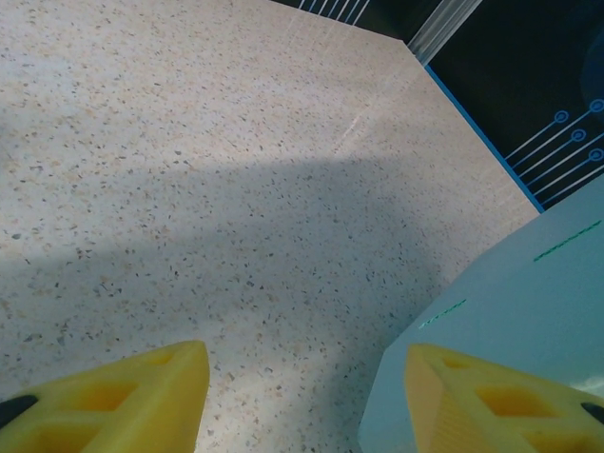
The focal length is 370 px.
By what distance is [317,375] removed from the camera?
8.52 inches

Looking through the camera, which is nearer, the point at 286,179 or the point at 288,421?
the point at 288,421

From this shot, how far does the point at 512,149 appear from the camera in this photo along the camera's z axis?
60.1cm

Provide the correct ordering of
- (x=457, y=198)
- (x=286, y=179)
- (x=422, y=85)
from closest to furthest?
(x=286, y=179) < (x=457, y=198) < (x=422, y=85)

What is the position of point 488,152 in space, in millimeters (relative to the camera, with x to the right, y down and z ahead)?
(286, -113, 566)

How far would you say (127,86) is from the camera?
26.8 cm

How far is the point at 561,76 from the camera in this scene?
1.764ft

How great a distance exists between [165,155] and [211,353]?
13.5cm

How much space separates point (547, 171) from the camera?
1.857 ft

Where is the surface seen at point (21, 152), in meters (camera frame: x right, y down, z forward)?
(-0.154, -0.040, 0.201)

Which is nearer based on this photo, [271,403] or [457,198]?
[271,403]

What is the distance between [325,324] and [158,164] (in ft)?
0.497

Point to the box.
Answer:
(530, 304)

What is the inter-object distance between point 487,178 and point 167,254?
17.79 inches

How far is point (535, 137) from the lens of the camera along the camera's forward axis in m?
0.573

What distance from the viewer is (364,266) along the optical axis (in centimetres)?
28.7

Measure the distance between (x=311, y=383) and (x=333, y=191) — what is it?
0.162m

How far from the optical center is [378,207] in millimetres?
339
